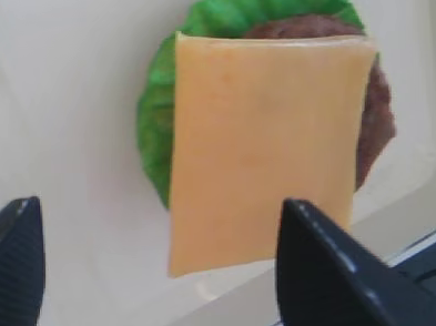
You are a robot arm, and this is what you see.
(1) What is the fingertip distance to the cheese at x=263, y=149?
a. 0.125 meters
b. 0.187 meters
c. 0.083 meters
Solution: c
